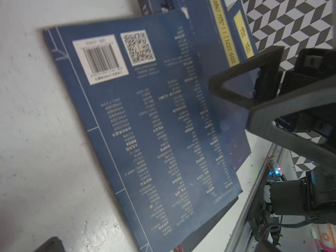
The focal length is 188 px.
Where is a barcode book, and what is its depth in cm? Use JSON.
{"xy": [152, 142], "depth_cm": 17.0}
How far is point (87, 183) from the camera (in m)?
0.15
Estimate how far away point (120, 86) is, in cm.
15.8
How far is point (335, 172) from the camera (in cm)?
13.0
